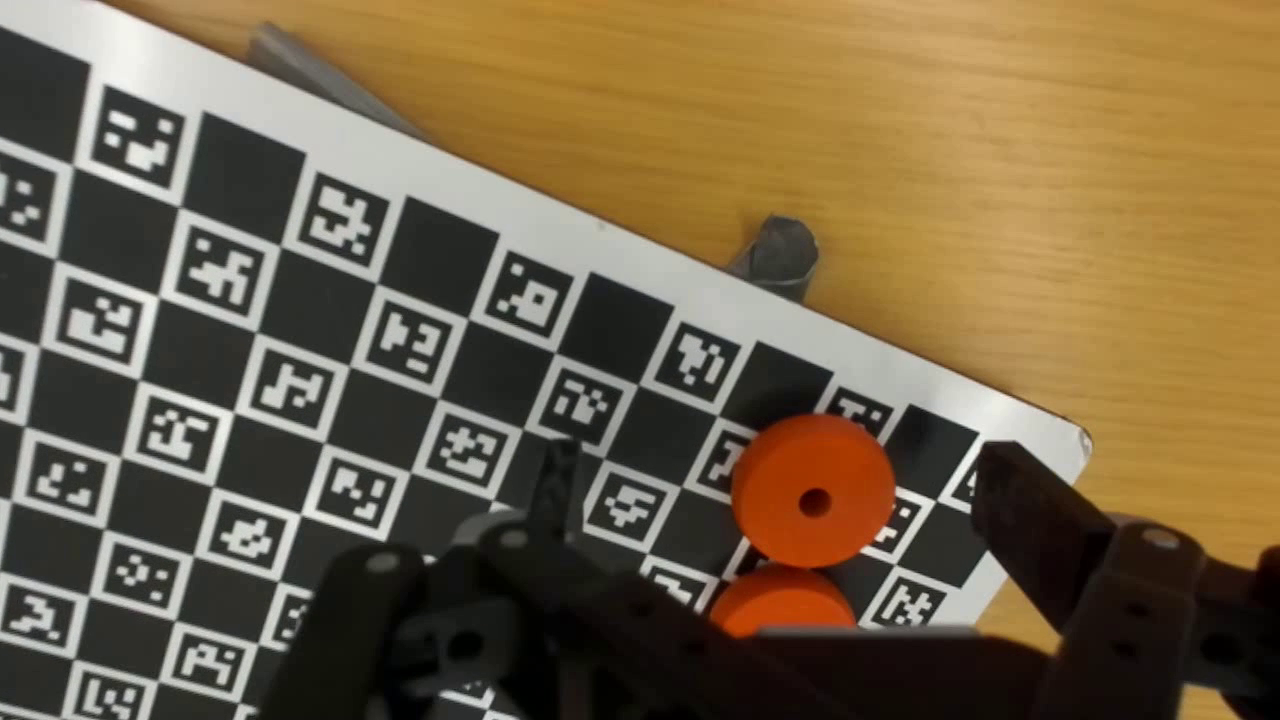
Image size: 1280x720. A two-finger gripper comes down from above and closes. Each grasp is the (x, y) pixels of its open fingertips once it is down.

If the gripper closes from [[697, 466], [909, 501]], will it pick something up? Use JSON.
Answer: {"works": true}

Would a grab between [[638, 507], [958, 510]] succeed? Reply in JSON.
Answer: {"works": true}

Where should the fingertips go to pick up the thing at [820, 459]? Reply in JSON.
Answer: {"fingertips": [[694, 535], [919, 423]]}

